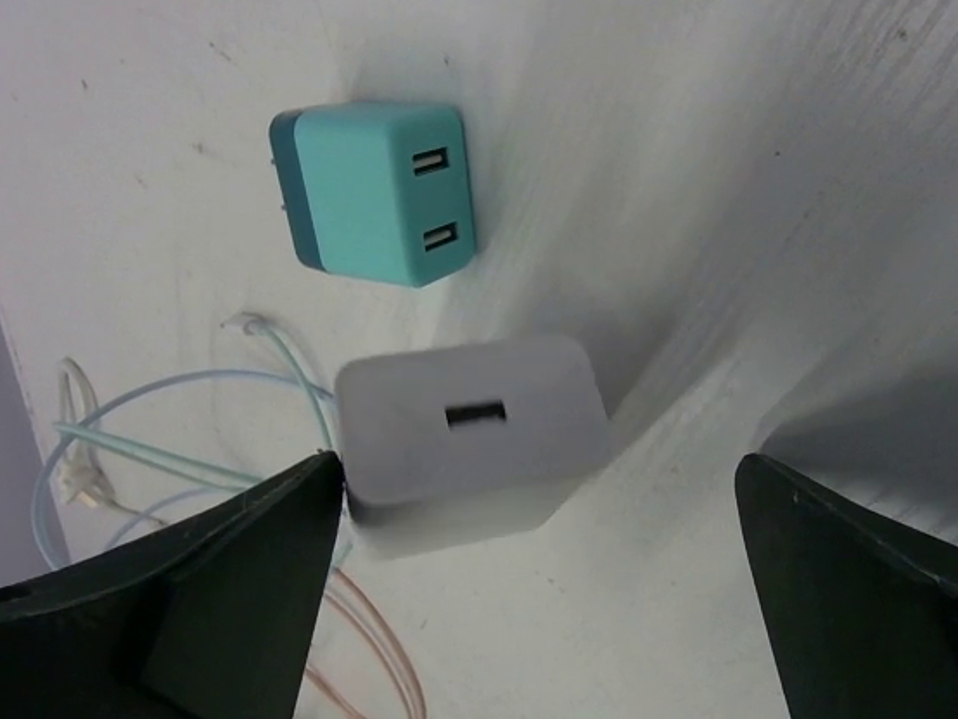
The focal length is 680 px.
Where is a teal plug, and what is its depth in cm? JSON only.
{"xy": [372, 171], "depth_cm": 15.4}
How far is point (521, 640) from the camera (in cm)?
25.0
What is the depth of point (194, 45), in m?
0.217
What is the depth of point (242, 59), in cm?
20.5
